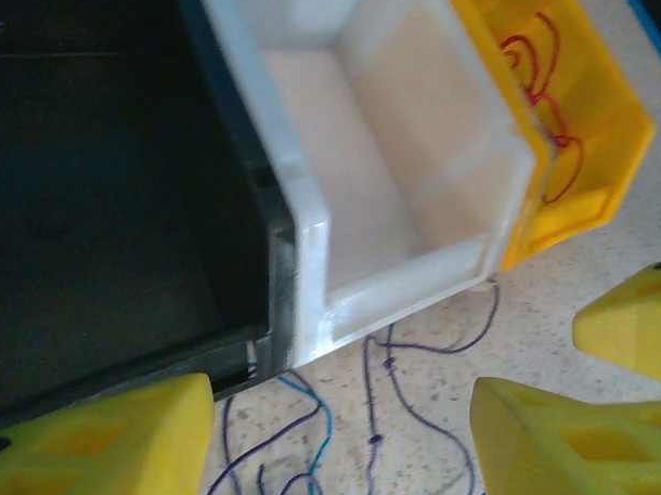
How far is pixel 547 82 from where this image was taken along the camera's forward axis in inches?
10.39

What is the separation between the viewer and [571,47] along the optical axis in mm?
261

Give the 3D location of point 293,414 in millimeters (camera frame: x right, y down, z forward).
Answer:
(-16, 72, 181)

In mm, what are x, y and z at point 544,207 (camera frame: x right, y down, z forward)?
(117, -22, 227)

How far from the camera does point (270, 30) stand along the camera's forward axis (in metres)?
0.23

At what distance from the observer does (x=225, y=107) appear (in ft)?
0.42

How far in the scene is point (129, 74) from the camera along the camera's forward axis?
0.20m

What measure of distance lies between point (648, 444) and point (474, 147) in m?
0.16

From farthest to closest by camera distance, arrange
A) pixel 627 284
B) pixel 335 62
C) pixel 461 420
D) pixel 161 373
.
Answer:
pixel 335 62 → pixel 461 420 → pixel 627 284 → pixel 161 373

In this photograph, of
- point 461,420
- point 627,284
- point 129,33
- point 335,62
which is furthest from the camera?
point 335,62

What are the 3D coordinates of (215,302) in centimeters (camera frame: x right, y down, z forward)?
(-4.9, 2.3, 18.0)

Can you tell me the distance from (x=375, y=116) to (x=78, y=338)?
18.8 cm

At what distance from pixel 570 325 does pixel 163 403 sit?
0.885 feet

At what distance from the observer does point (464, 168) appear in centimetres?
20.5

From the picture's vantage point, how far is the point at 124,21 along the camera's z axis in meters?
0.18

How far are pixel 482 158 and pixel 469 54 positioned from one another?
4.7 cm

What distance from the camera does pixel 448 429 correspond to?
20.9 centimetres

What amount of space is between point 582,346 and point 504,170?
79 millimetres

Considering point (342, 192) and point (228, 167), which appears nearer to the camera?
point (228, 167)

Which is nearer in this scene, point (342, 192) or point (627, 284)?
point (627, 284)

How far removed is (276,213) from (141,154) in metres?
0.10

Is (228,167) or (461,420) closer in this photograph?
(228,167)

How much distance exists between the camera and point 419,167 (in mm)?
229
